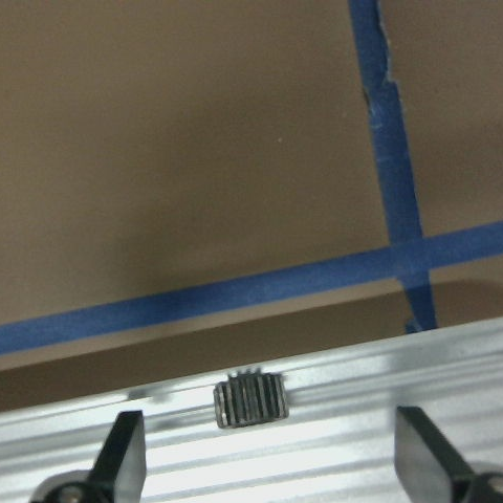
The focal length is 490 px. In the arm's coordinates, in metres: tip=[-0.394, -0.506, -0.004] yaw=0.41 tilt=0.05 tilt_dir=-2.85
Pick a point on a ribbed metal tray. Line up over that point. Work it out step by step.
Ribbed metal tray: pixel (486, 377)
Where the gripper would land: (267, 426)
Gap right in the image ≈ 0.069 m
Gap up in the image ≈ 0.017 m
Image right, in the arm's axes = (cos(yaw), sin(yaw)) = (cos(0.41), sin(0.41)) = (0.917, 0.399)
Image up, in the arm's axes = (-sin(yaw), cos(yaw)) = (-0.399, 0.917)
Move = gap right · image right + gap up · image up = 0.069 · (0.917, 0.399) + 0.017 · (-0.399, 0.917) = (0.056, 0.043) m
New position = tip + move = (-0.394, -0.506) + (0.056, 0.043) = (-0.338, -0.463) m
Length of the move = √(0.056² + 0.043²) = 0.071 m
Lined up already (within 0.02 m)? 0.071 ≥ 0.02, so no
